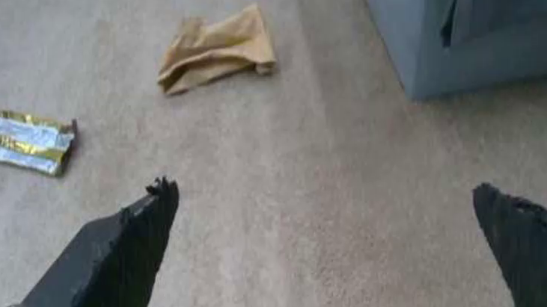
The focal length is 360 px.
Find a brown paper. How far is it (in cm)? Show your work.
Pixel: (203, 54)
Edge pixels: (164, 60), (269, 37)
Apparent size = sqrt((269 - 164)^2 + (60 - 37)^2) = 107 px
Actual size ≈ 16.2 cm
Distance from the camera = focal length * actual size / apparent size = 360 * 16.2 / 107 = 54.5 cm
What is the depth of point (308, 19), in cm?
65.0
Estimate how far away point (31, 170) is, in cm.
51.8
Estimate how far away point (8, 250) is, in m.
0.45
